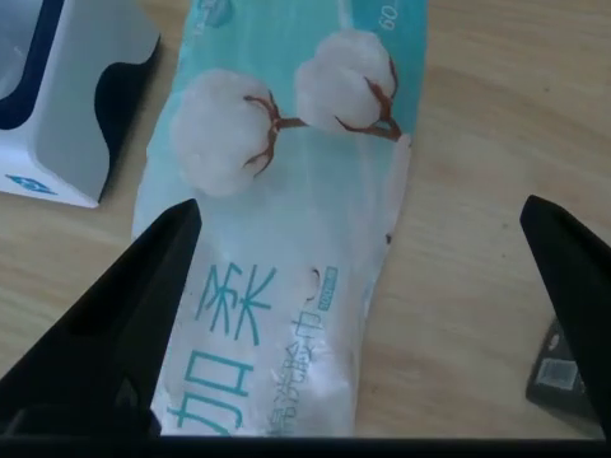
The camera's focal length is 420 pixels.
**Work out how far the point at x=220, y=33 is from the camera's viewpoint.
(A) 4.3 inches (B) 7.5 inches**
B

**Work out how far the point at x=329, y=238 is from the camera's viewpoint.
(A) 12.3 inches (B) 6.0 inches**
B

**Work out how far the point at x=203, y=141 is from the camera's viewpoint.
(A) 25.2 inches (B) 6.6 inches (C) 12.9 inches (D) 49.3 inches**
B

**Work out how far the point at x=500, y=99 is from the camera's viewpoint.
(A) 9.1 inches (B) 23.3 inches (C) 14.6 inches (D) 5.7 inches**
A

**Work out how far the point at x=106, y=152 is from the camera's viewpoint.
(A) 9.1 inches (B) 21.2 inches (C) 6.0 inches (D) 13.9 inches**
A

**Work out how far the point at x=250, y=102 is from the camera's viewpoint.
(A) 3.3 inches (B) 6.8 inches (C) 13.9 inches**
B

